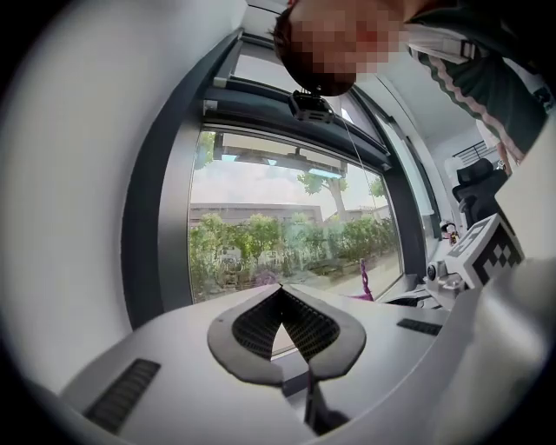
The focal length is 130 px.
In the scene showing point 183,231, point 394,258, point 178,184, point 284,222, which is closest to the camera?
point 178,184

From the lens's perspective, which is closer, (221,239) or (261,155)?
(221,239)

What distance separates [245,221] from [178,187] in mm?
149

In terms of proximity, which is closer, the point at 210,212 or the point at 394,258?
the point at 210,212

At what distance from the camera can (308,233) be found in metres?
0.337

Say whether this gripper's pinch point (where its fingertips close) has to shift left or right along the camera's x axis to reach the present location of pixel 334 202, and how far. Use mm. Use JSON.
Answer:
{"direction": "right", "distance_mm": 174}

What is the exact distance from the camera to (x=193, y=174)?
24.8cm

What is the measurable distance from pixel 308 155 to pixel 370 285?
0.517m

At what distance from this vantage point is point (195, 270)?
220 millimetres

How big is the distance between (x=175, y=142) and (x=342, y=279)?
48.2 cm

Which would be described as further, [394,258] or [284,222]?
[394,258]

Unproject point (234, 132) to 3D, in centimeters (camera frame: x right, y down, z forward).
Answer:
(-11.8, -23.7, 30.1)

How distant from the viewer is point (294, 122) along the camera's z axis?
0.317m

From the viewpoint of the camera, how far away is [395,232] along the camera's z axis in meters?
0.545

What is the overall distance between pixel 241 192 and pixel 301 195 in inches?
6.34

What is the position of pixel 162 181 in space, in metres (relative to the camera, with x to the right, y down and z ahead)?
(-0.123, -0.043, 0.109)

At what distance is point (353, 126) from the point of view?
1.319 ft

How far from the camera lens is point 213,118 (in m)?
0.261

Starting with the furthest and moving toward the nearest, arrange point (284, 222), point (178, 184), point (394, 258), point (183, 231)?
point (394, 258) → point (284, 222) → point (183, 231) → point (178, 184)

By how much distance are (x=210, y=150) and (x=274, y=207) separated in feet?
0.689

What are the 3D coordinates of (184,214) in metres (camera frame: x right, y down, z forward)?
(-0.157, -0.012, 0.193)

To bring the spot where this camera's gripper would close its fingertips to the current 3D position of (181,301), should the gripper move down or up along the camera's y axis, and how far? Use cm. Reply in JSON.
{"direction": "down", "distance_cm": 5.3}

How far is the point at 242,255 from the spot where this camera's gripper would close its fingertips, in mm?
175

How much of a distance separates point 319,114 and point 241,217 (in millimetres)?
261

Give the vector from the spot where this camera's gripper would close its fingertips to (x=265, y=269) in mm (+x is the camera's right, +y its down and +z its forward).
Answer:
(-37, 53, 166)

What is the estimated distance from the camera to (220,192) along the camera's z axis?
0.268 m

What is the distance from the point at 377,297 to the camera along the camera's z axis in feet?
1.228
